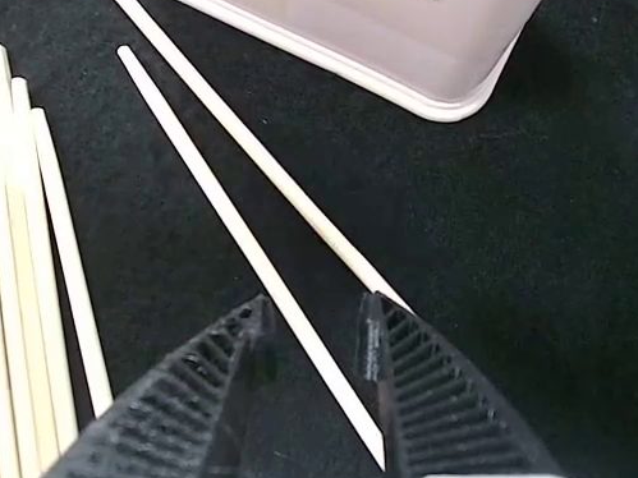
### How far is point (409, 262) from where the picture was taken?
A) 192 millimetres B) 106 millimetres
A) 192 millimetres

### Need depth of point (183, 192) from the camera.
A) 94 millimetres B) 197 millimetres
B) 197 millimetres

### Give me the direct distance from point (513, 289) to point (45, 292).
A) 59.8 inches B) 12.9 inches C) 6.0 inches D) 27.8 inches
C) 6.0 inches

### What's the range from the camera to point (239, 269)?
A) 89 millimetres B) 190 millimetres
B) 190 millimetres

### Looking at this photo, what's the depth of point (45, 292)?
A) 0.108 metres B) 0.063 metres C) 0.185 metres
C) 0.185 metres

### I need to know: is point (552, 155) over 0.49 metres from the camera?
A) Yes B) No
B) No

